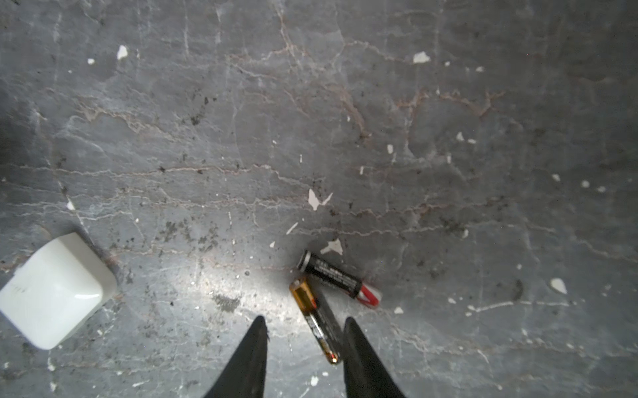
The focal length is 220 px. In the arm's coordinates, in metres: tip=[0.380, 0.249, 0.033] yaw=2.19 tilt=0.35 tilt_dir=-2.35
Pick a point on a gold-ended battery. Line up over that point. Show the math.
Gold-ended battery: at (316, 322)
Spot straight below the gripper: (305, 304)
Gap right in the picture ≈ 0.006 m
Gap up in the picture ≈ -0.009 m
Picture right, in the arm's axes = (cos(yaw), sin(yaw)) = (cos(2.19), sin(2.19)) = (-0.580, 0.814)
Picture up, in the arm's axes = (-sin(yaw), cos(yaw)) = (-0.814, -0.580)
Move = gap right × picture right + gap up × picture up = 0.006 × (-0.580, 0.814) + (-0.009) × (-0.814, -0.580) = (0.004, 0.010) m
New position = tip + move = (0.380, 0.249) + (0.004, 0.010) = (0.384, 0.259) m
Length of the move = √(0.004² + 0.010²) = 0.011 m
Lined up to begin with (within 0.02 m)? 0.011 < 0.02, so yes
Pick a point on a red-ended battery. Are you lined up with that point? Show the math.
Red-ended battery: at (340, 279)
Spot straight below the gripper: (305, 304)
Gap right in the picture ≈ 0.016 m
Gap up in the picture ≈ 0.013 m
Picture right, in the arm's axes = (cos(yaw), sin(yaw)) = (cos(2.19), sin(2.19)) = (-0.580, 0.814)
Picture up, in the arm's axes = (-sin(yaw), cos(yaw)) = (-0.814, -0.580)
Move = gap right × picture right + gap up × picture up = 0.016 × (-0.580, 0.814) + 0.013 × (-0.814, -0.580) = (-0.020, 0.005) m
New position = tip + move = (0.380, 0.249) + (-0.020, 0.005) = (0.360, 0.254) m
Length of the move = √((-0.020)² + 0.005²) = 0.021 m
Lined up (within 0.02 m)? 0.021 ≥ 0.02, so no
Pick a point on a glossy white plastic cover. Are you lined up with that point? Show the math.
Glossy white plastic cover: at (55, 289)
Spot straight below the gripper: (305, 304)
Gap right in the picture ≈ -0.121 m
Gap up in the picture ≈ 0.008 m
Picture right, in the arm's axes = (cos(yaw), sin(yaw)) = (cos(2.19), sin(2.19)) = (-0.580, 0.814)
Picture up, in the arm's axes = (-sin(yaw), cos(yaw)) = (-0.814, -0.580)
Move = gap right × picture right + gap up × picture up = -0.121 × (-0.580, 0.814) + 0.008 × (-0.814, -0.580) = (0.064, -0.103) m
New position = tip + move = (0.380, 0.249) + (0.064, -0.103) = (0.444, 0.146) m
Length of the move = √(0.064² + (-0.103)²) = 0.121 m
Lined up (within 0.02 m)? 0.121 ≥ 0.02, so no
